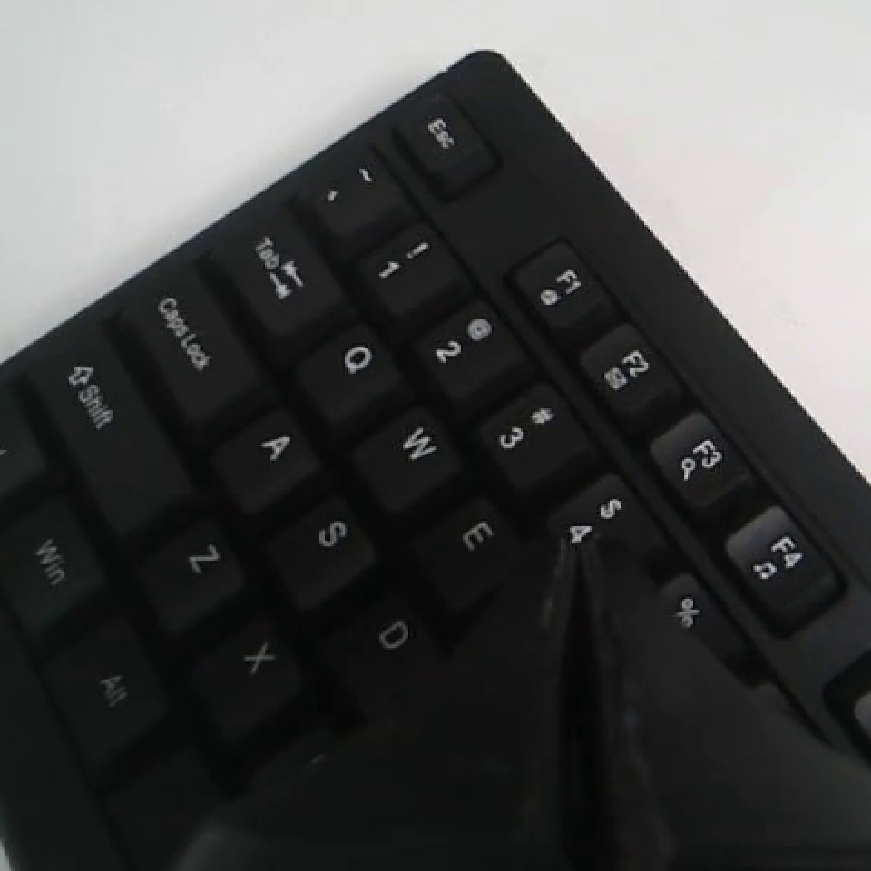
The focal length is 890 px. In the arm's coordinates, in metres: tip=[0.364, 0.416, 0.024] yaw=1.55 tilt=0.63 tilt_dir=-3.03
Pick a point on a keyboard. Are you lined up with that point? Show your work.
Keyboard: pixel (273, 470)
Where the gripper would land, going straight down: (582, 651)
Error right in the picture ≈ -0.052 m
Error up in the picture ≈ 0.029 m
Picture right, in the arm's axes = (cos(yaw), sin(yaw)) = (cos(1.55), sin(1.55)) = (0.021, 1.000)
Picture up, in the arm's axes = (-sin(yaw), cos(yaw)) = (-1.000, 0.021)
Move = error right × picture right + error up × picture up = -0.052 × (0.021, 1.000) + 0.029 × (-1.000, 0.021) = (-0.030, -0.051) m
Goal = tip + move = (0.364, 0.416) + (-0.030, -0.051) = (0.334, 0.365) m
Length of the move = √((-0.030)² + (-0.051)²) = 0.059 m
Lined up (within 0.02 m)? 0.059 ≥ 0.02, so no
